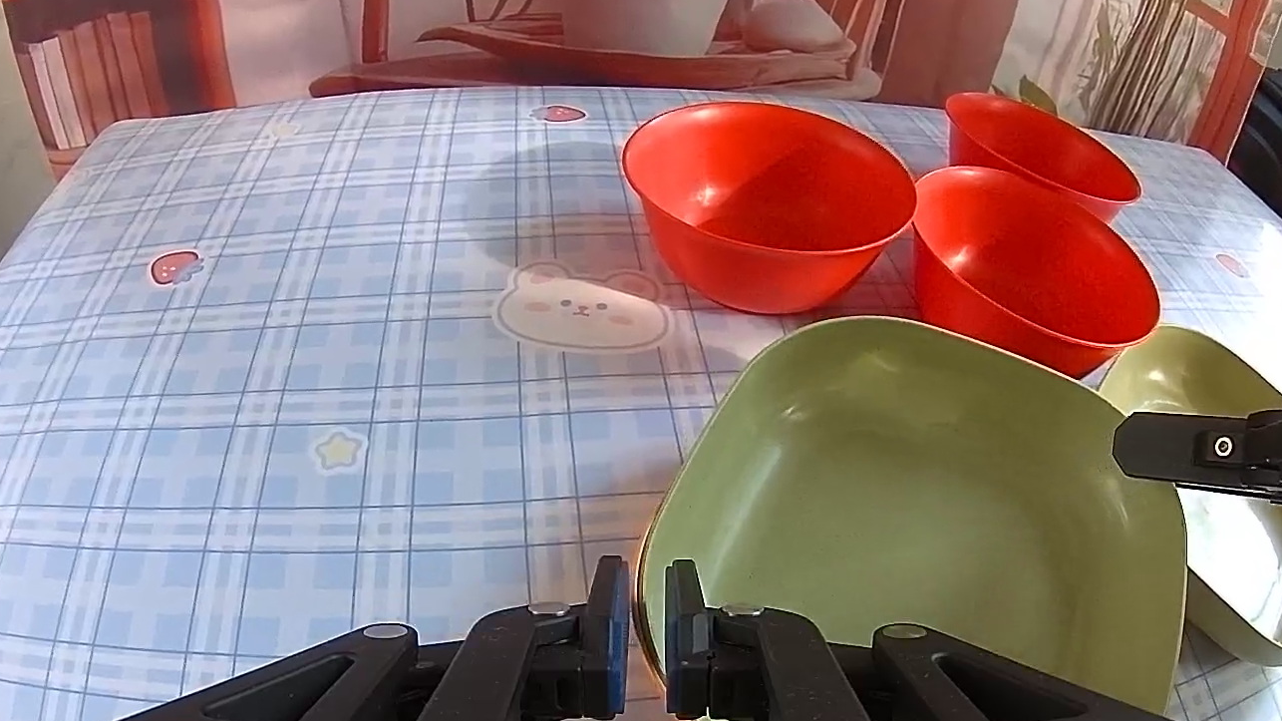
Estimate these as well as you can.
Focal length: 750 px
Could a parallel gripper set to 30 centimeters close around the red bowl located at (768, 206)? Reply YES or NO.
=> YES
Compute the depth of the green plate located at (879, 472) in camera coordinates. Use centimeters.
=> 21.5 centimeters
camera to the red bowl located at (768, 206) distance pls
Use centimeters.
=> 33.0 centimeters
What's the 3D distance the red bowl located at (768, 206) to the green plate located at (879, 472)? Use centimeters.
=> 15.9 centimeters
